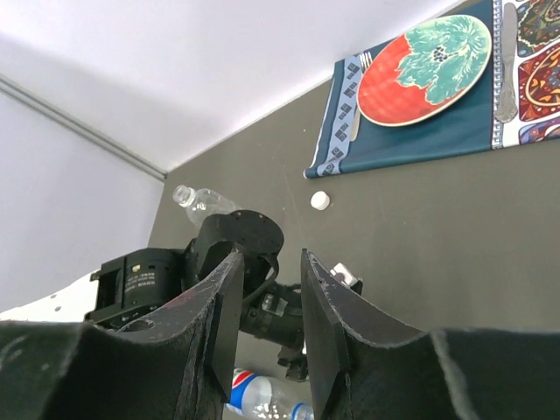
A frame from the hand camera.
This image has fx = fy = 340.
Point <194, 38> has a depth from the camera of 74 cm.
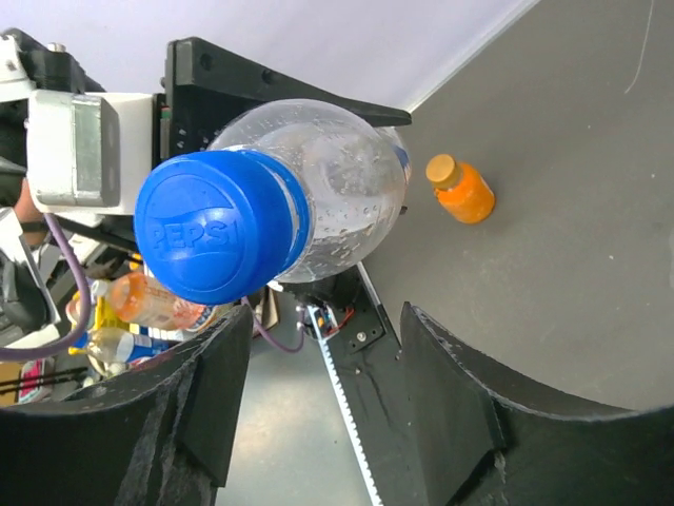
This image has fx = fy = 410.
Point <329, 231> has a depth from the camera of 12 cm.
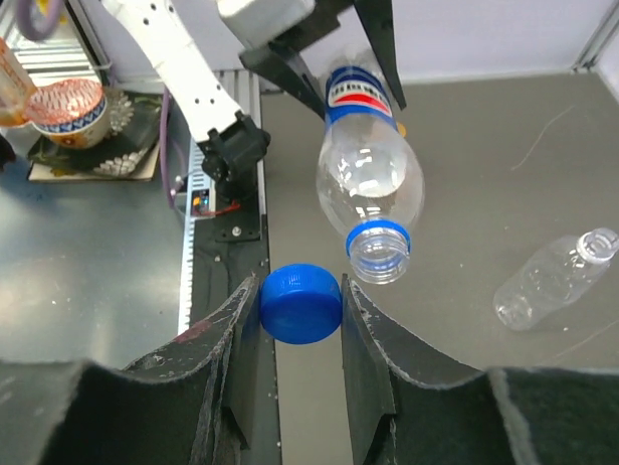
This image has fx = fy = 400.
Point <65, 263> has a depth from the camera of 59 cm.
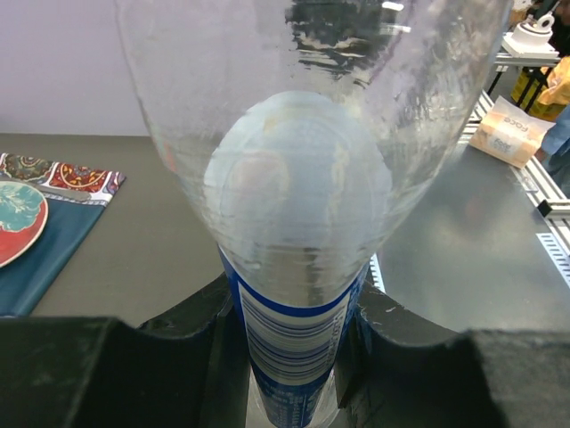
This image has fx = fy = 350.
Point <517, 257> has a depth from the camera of 65 cm.
